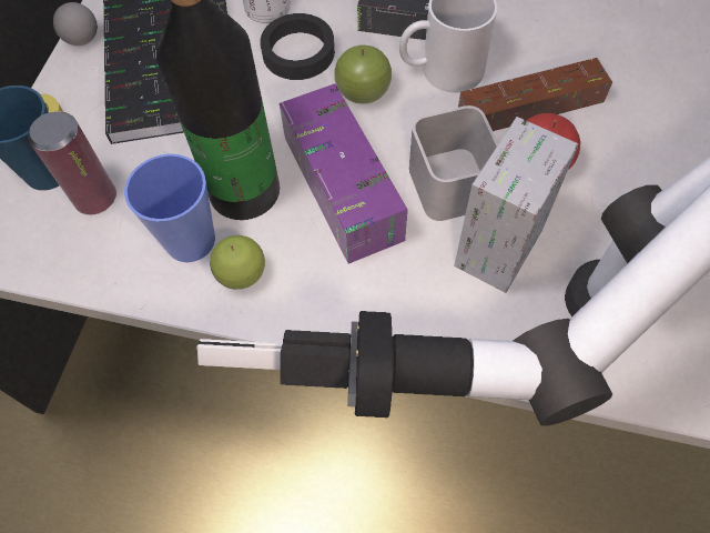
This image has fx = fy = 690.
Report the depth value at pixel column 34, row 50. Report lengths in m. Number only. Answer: 1.164
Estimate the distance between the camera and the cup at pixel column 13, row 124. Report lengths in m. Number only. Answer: 0.826
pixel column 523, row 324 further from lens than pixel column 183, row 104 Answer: Yes.
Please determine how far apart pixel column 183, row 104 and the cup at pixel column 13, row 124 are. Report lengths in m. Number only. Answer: 0.300
